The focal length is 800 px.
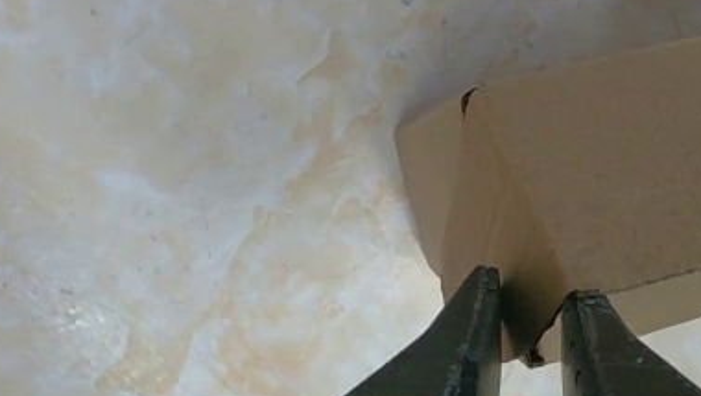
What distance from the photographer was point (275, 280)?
1.168 feet

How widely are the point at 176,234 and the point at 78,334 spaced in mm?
56

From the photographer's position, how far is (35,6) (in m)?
0.330

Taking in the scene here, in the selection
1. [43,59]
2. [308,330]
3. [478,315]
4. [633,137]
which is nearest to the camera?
[478,315]

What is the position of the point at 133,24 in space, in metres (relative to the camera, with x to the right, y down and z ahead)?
(-0.081, -0.067, 0.333)

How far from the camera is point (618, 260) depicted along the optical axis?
0.435ft

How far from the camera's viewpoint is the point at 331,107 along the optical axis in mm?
343

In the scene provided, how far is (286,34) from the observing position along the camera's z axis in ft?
1.101

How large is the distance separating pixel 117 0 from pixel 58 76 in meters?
0.037

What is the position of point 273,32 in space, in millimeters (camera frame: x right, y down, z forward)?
(-29, -67, 336)

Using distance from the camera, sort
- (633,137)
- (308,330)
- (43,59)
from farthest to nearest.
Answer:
(308,330) → (43,59) → (633,137)

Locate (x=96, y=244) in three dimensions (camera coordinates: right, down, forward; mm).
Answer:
(-98, 18, 349)

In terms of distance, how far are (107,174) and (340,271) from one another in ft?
0.328

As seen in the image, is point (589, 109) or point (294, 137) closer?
point (589, 109)

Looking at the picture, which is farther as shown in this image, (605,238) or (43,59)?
(43,59)

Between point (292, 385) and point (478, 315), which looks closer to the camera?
point (478, 315)

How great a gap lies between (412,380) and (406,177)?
25.3 centimetres

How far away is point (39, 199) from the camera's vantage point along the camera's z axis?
1.130 feet

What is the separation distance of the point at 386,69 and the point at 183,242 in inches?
4.32

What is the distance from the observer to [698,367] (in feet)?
1.240

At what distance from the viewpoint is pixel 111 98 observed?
13.30 inches

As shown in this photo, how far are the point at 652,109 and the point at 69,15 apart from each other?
0.249 metres

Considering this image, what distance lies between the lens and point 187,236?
1.149 ft
